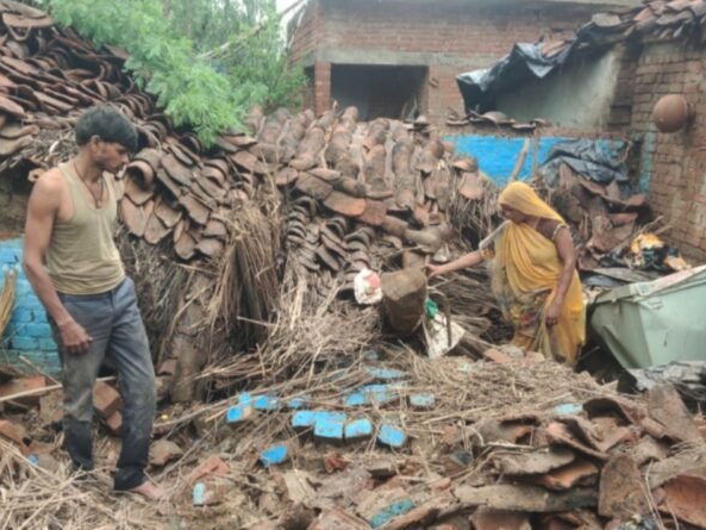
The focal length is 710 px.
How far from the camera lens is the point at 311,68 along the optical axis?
14389 mm

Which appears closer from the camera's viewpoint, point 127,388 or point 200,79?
point 127,388

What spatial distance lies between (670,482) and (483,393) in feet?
4.17

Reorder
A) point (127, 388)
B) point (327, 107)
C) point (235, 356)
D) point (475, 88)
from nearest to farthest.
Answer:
point (127, 388)
point (235, 356)
point (475, 88)
point (327, 107)

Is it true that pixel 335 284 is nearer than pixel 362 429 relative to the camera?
No

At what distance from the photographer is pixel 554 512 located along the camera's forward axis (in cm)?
303

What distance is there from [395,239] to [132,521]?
329 centimetres

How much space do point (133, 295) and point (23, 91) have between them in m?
2.50

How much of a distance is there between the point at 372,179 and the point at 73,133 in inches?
113

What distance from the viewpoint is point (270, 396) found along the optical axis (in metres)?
4.21

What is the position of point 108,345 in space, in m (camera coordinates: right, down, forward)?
(-1.25, 0.42, 3.61)

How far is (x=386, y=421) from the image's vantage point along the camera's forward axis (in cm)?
387

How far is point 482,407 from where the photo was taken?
3971 mm

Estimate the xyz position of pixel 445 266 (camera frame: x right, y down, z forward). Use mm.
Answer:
(730, 9, 5564)

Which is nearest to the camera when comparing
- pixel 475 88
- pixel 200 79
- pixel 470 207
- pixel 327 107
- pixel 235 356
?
pixel 235 356

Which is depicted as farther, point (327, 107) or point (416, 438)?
point (327, 107)

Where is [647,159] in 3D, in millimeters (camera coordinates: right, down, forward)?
(3499, -1261, 8451)

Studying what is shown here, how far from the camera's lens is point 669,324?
19.5ft

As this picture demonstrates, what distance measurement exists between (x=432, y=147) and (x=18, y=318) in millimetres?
4642

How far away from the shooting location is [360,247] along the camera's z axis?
18.5ft

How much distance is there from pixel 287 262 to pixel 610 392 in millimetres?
2360

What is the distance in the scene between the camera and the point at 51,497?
340cm

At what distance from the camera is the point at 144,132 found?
538cm
